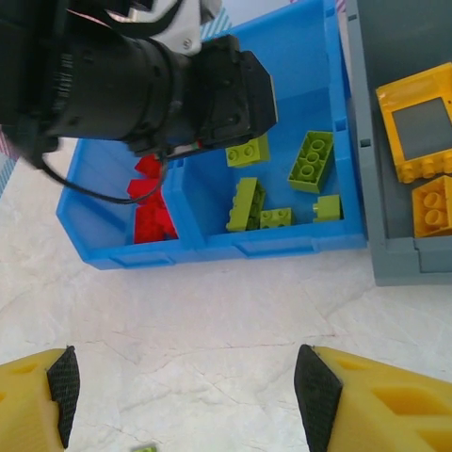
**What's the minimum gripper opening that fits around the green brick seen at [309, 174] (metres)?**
0.037 m

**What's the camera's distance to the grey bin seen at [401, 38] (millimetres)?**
353 mm

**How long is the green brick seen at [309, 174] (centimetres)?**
6.8 cm

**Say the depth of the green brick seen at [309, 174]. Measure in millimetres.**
376 mm

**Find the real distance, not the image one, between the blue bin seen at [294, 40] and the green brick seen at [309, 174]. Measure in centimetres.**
14.7 cm

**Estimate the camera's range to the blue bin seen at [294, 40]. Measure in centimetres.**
39.1 cm

